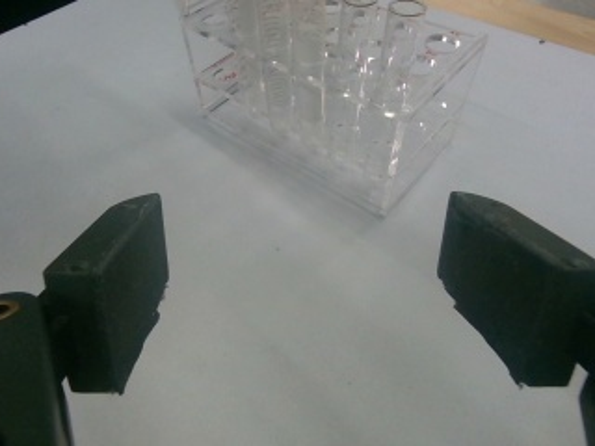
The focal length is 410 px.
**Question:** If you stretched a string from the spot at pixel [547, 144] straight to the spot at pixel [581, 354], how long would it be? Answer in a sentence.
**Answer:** Taking depth into account, the spot at pixel [547, 144] and the spot at pixel [581, 354] are 233mm apart.

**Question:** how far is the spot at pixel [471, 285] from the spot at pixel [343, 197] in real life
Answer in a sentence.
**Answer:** Measured in 3D, the distance from the spot at pixel [343, 197] to the spot at pixel [471, 285] is 155mm.

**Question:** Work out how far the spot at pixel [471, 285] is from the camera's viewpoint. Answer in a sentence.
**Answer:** Relative to the camera, the spot at pixel [471, 285] sits at a depth of 91mm.

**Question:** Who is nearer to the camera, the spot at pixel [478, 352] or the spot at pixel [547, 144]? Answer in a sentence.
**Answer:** Between the spot at pixel [478, 352] and the spot at pixel [547, 144], the one that comes first in depth is the spot at pixel [478, 352].

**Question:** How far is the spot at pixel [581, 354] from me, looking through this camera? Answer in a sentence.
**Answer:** The spot at pixel [581, 354] appears at a camera distance of 74mm.

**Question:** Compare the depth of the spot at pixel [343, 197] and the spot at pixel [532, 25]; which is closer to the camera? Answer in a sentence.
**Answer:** Of the spot at pixel [343, 197] and the spot at pixel [532, 25], the shallower in depth is the spot at pixel [343, 197].

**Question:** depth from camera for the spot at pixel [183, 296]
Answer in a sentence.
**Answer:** In camera coordinates, the spot at pixel [183, 296] has a depth of 205mm.

